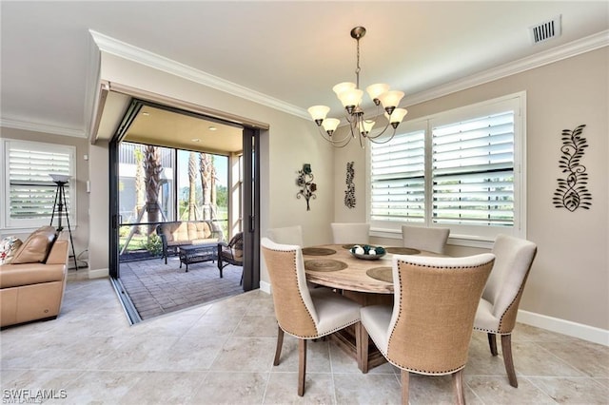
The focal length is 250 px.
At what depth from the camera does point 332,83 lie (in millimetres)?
2957

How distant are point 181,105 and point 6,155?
12.9 feet

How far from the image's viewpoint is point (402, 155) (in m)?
3.50

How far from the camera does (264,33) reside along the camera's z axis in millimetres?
2088

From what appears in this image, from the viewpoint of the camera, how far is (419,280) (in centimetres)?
121

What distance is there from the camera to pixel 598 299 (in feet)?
7.22

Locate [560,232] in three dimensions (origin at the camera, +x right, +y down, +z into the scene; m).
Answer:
(2.45, 0.29, 2.37)

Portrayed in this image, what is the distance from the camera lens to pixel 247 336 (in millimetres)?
2340

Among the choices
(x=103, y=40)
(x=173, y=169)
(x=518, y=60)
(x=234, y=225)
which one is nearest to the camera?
(x=103, y=40)

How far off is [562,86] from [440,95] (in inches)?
43.6

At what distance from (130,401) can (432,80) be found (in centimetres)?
399

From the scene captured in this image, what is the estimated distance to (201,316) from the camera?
2740 mm

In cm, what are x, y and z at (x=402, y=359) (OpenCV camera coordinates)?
(54, 87, 137)

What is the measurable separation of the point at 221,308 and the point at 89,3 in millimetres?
2969

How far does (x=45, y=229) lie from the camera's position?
305cm

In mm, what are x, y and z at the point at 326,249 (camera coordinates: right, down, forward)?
(236, 498, 2623)

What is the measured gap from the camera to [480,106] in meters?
2.82

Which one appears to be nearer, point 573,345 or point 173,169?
point 573,345

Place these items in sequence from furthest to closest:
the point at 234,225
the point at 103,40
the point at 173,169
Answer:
the point at 173,169 → the point at 234,225 → the point at 103,40

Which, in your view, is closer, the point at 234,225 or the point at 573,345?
the point at 573,345

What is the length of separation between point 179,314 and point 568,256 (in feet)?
13.1

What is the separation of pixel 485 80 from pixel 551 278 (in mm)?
2175
